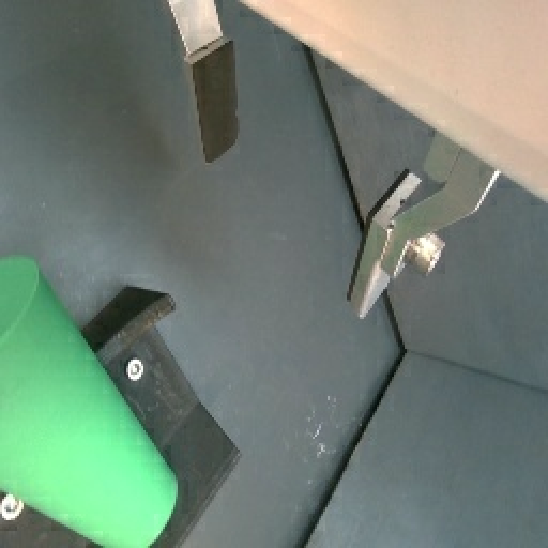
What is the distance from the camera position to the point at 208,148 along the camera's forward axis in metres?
0.135

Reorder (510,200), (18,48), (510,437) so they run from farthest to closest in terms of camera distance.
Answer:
(510,437)
(510,200)
(18,48)

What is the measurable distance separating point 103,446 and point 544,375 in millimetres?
438

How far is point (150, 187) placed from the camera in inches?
8.62

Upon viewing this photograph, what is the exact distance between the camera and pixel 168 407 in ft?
0.722

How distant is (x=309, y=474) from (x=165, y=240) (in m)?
0.205

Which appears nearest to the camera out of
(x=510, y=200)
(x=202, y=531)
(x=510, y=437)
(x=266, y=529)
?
(x=202, y=531)

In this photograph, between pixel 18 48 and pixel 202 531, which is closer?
pixel 18 48

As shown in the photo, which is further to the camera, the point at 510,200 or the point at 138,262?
the point at 510,200

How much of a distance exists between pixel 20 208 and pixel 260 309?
0.165 m

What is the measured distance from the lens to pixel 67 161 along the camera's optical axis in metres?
0.191

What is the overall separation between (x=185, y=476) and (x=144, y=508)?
4.4cm

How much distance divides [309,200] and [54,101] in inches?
7.73

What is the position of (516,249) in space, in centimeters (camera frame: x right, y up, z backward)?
(24.3, 1.8, -32.3)

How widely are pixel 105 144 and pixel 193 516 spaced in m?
0.178

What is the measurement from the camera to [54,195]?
188 millimetres

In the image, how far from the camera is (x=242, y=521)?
0.264m

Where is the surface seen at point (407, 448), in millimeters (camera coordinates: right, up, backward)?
(140, -132, -333)

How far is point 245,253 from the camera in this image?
262 mm

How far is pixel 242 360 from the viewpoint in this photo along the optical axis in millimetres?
262

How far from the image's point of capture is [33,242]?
0.182 meters

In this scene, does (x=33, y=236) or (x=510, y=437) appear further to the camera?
(x=510, y=437)

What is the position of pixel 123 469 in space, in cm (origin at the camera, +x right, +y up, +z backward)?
(-6.3, -6.4, -14.3)
